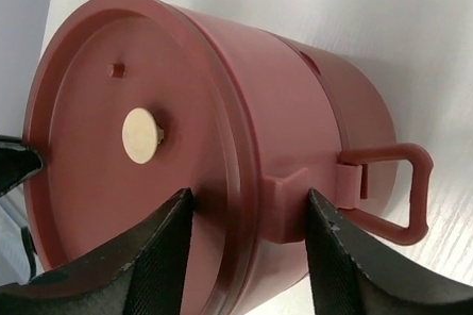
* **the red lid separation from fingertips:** 7.6 centimeters
